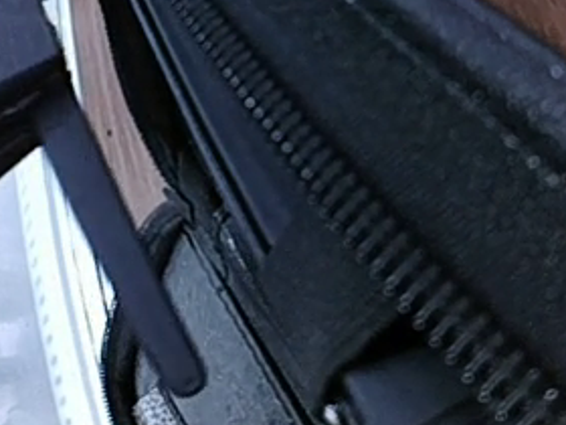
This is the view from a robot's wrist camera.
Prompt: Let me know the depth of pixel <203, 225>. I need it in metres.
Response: 0.172 m

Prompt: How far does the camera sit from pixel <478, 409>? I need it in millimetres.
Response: 81 mm

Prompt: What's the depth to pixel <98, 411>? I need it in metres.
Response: 0.301 m

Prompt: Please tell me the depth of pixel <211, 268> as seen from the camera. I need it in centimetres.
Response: 17.6 cm

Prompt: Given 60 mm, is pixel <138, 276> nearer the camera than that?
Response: no

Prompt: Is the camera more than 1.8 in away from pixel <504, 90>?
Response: yes

